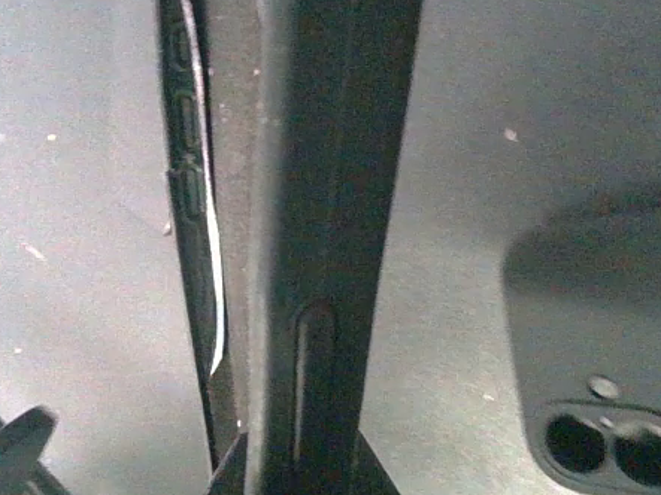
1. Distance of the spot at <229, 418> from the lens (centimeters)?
29.0
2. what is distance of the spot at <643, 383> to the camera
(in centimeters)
15.2
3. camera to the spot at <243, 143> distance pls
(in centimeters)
24.2
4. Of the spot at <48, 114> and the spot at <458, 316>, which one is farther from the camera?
spot at <48, 114>
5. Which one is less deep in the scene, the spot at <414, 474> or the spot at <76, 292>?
spot at <414, 474>
